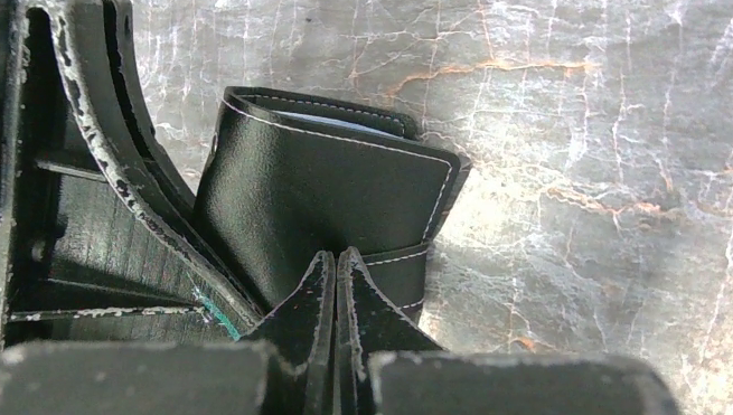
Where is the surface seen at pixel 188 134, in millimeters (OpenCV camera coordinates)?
(-85, -35, 226)

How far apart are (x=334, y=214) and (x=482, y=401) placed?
110 millimetres

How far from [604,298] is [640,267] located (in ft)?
0.041

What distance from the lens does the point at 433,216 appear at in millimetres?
157

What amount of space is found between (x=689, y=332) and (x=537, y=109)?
73mm

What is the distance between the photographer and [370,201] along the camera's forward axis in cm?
14.3

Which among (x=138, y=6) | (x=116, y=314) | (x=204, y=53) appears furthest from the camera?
(x=138, y=6)

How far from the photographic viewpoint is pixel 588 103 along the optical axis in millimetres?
142

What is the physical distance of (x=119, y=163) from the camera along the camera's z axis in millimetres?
107

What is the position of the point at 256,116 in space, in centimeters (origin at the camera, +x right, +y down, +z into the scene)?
(-2.9, -2.4, 12.6)

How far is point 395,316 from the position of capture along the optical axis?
0.094 m

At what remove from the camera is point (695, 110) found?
129 millimetres

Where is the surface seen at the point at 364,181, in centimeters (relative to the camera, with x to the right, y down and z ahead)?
(-0.1, -0.7, 14.0)

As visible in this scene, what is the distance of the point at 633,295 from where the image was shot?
5.34 inches

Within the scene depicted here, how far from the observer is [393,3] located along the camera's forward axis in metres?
0.173

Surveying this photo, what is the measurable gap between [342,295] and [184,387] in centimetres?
7.3

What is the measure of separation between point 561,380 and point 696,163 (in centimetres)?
12.2

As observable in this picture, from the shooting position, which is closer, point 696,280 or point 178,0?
point 696,280

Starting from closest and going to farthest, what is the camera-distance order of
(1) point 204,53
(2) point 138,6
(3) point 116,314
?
(3) point 116,314
(1) point 204,53
(2) point 138,6

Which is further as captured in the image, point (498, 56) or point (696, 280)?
point (498, 56)

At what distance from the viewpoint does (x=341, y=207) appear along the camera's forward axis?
140 millimetres

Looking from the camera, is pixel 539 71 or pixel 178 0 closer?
pixel 539 71

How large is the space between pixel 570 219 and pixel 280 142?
0.283 feet
